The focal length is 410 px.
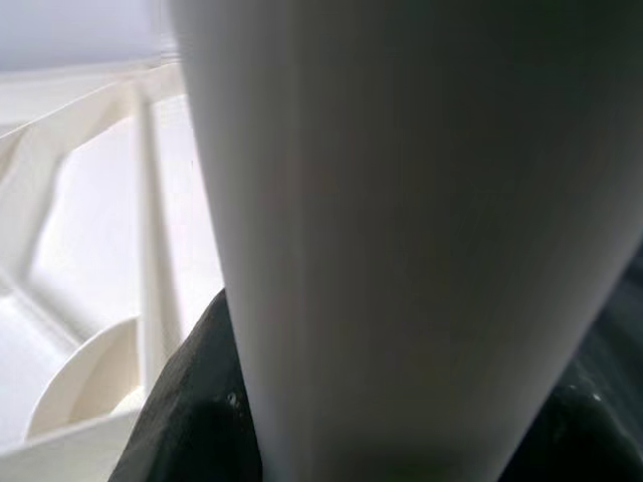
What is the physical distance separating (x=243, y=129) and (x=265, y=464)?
0.173ft

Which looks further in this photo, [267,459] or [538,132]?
[267,459]

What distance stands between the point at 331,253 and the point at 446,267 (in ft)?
0.049

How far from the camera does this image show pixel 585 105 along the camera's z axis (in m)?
0.044

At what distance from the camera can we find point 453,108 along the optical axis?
0.146 ft

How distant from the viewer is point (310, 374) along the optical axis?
0.203ft

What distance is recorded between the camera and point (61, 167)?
0.974ft

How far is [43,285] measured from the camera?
18.7 cm

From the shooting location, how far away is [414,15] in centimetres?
4.0

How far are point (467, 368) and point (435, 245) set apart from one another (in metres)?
0.021

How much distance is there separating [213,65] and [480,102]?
0.031 metres

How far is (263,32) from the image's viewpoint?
0.043 meters

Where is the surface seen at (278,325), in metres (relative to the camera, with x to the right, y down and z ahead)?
(-0.006, 0.014, 0.062)

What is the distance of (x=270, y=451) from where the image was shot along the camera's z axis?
6.5 centimetres

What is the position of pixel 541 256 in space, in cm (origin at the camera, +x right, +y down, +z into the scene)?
(2.9, 0.3, 5.3)

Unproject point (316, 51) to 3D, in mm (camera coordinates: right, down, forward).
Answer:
(0, -20, 44)

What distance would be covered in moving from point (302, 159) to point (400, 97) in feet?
0.043

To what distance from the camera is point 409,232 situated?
50mm
